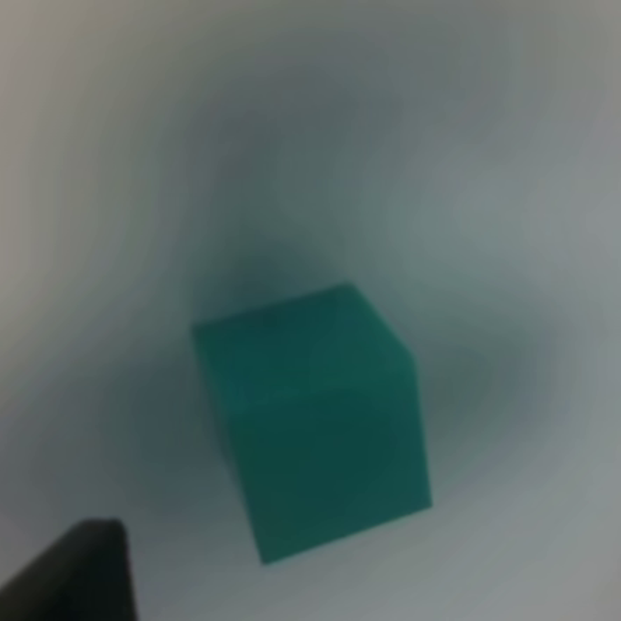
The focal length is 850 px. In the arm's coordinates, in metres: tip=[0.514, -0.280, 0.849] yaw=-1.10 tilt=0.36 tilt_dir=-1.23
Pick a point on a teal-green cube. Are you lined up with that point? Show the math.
Teal-green cube: pixel (311, 383)
Where the gripper would land: (207, 303)
Error right in the image ≈ 0.012 m
Error up in the image ≈ -0.006 m
Image right, in the arm's axes = (cos(yaw), sin(yaw)) = (cos(-1.10), sin(-1.10)) = (0.454, -0.891)
Image up, in the arm's axes = (-sin(yaw), cos(yaw)) = (0.891, 0.454)
Move = error right * image right + error up * image up = 0.012 * (0.454, -0.891) + (-0.006) * (0.891, 0.454) = (0.000, -0.013) m
Goal = tip + move = (0.514, -0.280) + (0.000, -0.013) = (0.514, -0.293) m
Distance to move = sqrt(0.000^2 + (-0.013)^2) = 0.013 m
Lined up (within 0.02 m)? 0.013 < 0.02, so yes
